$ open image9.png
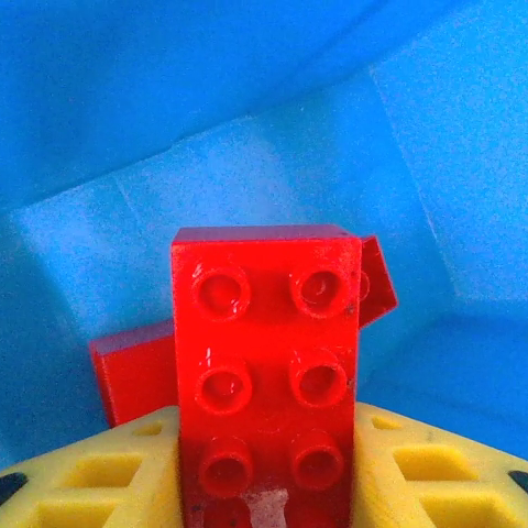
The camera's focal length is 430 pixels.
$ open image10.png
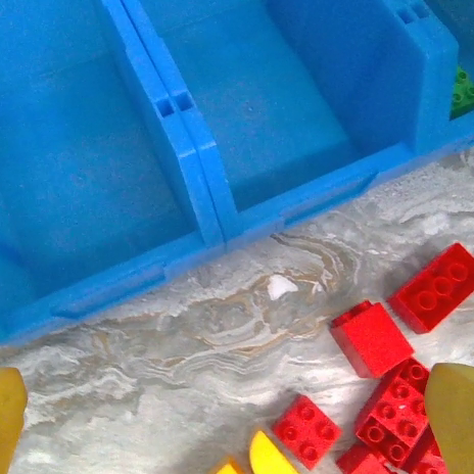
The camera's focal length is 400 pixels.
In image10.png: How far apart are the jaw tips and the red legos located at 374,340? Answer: roughly 19.3 cm
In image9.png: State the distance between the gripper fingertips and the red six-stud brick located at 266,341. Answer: roughly 3.2 cm
